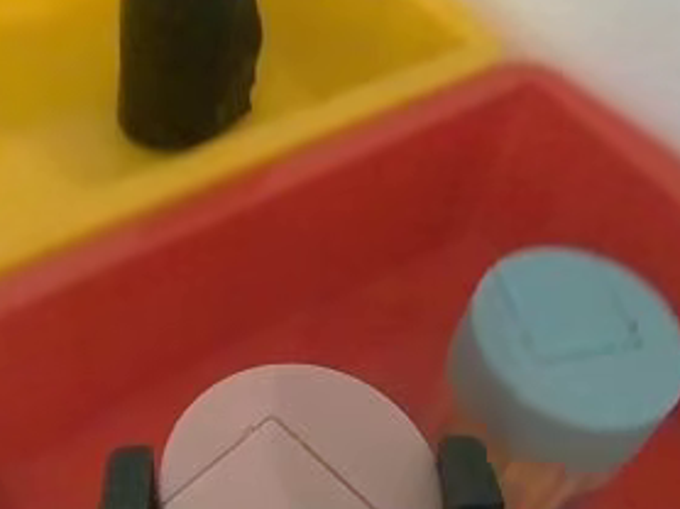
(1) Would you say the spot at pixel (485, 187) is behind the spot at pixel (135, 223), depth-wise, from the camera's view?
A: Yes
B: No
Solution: A
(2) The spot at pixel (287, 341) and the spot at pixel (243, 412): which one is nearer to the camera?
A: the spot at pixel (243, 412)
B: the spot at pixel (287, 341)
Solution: A
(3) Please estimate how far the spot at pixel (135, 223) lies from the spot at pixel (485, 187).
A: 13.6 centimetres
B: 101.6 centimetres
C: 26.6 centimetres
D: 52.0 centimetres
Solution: A
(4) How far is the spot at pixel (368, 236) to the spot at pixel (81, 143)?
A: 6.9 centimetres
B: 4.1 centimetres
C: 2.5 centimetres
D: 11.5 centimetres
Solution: D
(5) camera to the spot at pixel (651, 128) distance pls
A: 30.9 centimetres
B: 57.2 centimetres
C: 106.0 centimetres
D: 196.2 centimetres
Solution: A
